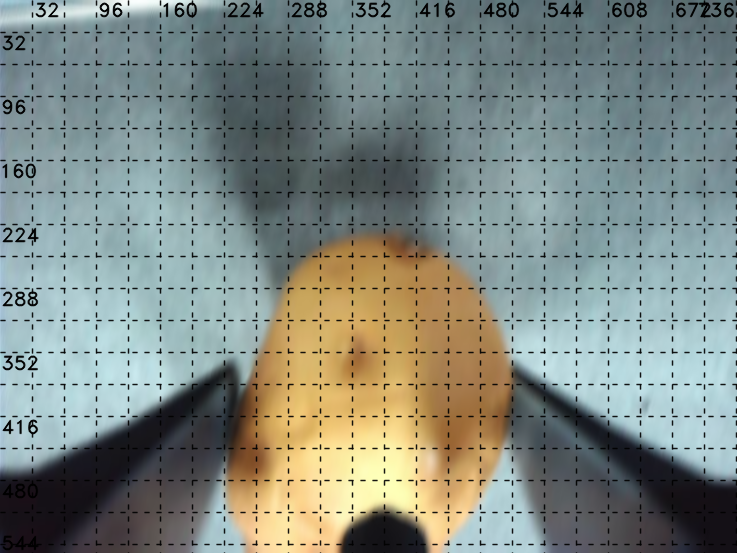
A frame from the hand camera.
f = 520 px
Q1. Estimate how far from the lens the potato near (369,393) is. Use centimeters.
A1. 9.5

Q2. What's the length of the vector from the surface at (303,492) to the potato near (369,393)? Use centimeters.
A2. 2.2

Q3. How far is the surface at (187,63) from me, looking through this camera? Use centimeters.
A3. 12.4

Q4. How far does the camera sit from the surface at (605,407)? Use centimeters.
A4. 15.9

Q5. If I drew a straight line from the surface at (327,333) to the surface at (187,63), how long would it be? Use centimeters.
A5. 7.5

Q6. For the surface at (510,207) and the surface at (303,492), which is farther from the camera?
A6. surface at (510,207)

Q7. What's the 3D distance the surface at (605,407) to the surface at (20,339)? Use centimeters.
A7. 18.0

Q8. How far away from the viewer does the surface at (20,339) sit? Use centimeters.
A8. 16.0

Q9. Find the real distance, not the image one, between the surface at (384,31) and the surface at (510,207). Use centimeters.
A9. 5.3

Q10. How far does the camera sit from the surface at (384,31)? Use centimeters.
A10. 12.0

